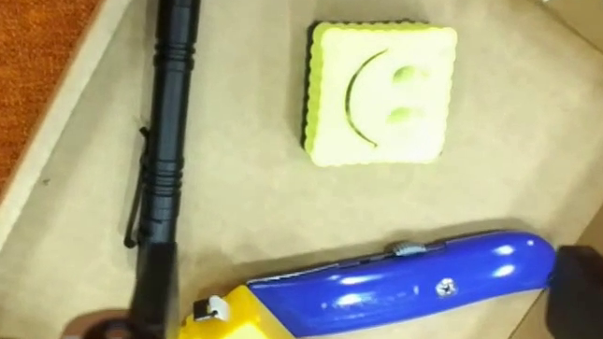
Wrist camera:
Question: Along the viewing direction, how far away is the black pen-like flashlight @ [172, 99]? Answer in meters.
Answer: That's 0.252 meters.

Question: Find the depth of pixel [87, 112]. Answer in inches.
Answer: Close to 10.1 inches.

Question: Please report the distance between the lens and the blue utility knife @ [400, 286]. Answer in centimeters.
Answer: Around 29.3 centimeters.

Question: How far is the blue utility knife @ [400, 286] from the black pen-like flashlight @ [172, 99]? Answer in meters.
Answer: roughly 0.124 meters

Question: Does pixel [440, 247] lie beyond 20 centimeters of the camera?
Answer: Yep.

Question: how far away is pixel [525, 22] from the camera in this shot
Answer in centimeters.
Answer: Somewhere near 28.9 centimeters.

